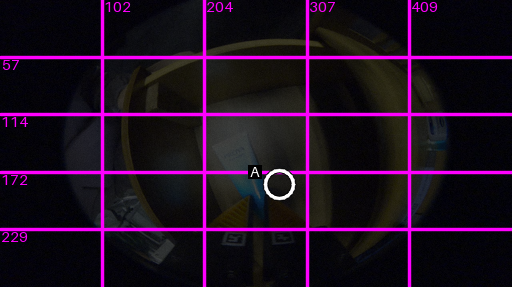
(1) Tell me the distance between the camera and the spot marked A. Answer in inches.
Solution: Around 7.1 inches.
